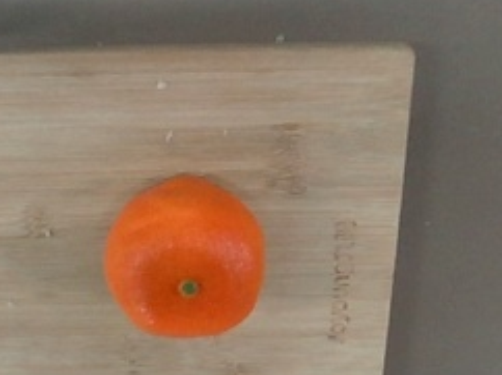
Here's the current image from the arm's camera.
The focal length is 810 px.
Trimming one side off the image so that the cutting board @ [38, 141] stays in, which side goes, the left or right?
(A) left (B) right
B
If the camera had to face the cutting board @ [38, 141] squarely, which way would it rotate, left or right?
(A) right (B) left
B
